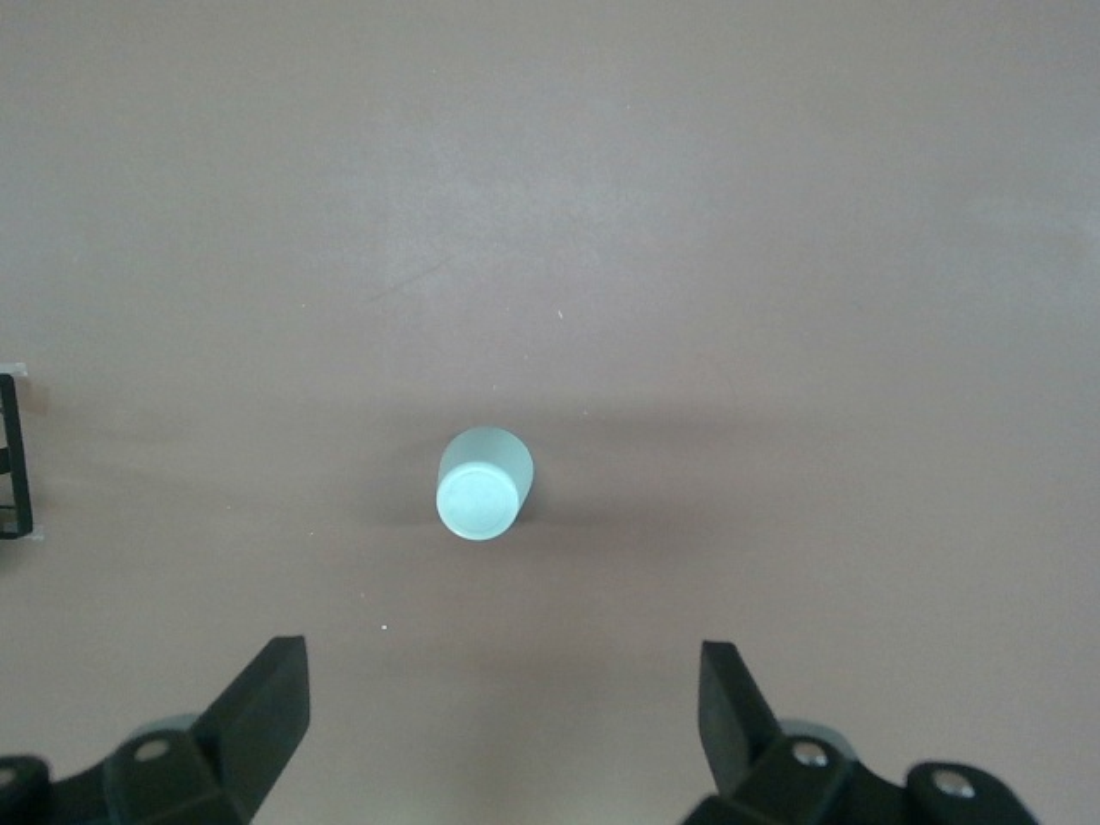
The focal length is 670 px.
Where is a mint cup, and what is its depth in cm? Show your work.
Location: (487, 468)
Edges: (440, 469), (524, 497)
Span in the image = √((524 − 440)² + (497 − 469)²) = 89 px
Actual span ≈ 6.2 cm
Depth = focal length × actual span / span in the image = 670 × 6.2 / 89 = 46.7 cm
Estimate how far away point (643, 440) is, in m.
0.536
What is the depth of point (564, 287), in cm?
51.3
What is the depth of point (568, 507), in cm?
54.5
